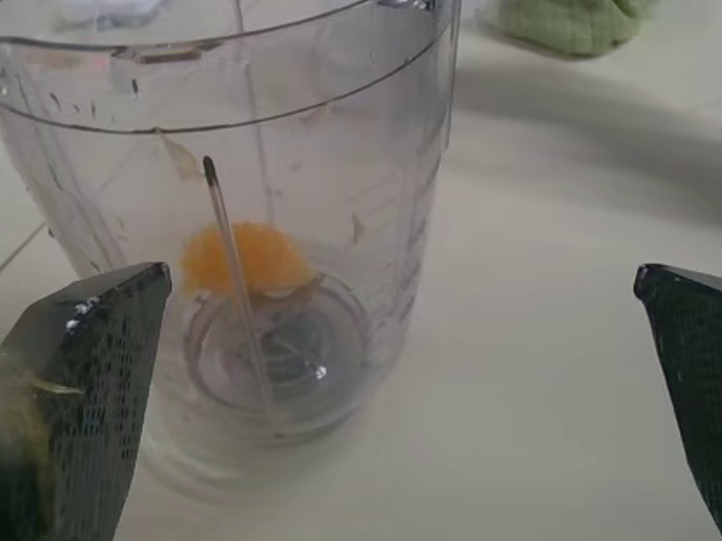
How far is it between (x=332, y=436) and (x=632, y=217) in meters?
0.187

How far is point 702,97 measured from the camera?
413 millimetres

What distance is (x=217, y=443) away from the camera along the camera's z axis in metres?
0.262

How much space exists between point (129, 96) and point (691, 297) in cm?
9.7

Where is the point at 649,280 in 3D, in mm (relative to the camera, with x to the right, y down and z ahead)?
(40, 1, 98)

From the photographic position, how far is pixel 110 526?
77mm

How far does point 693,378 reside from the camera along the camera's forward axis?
88mm

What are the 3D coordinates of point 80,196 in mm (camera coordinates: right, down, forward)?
(-62, -16, 147)

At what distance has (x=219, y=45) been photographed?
115 millimetres

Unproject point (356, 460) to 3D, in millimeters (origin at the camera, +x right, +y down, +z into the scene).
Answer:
(-2, 70, 257)

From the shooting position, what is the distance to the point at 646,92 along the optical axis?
1.375 ft

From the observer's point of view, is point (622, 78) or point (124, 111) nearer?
point (124, 111)

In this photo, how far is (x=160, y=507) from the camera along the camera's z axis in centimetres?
24.7

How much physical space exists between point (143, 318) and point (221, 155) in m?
0.057

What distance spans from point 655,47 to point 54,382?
19.03 inches

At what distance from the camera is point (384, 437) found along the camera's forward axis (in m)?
0.262

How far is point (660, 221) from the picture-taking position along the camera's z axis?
33.8 cm

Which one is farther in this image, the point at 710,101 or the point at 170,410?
the point at 710,101

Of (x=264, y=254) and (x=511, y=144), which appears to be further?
(x=511, y=144)

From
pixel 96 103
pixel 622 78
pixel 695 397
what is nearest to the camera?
pixel 695 397

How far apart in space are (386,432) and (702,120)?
275 millimetres

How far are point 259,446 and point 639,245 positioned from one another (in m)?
0.198

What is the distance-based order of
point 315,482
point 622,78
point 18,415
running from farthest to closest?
point 622,78 > point 315,482 > point 18,415
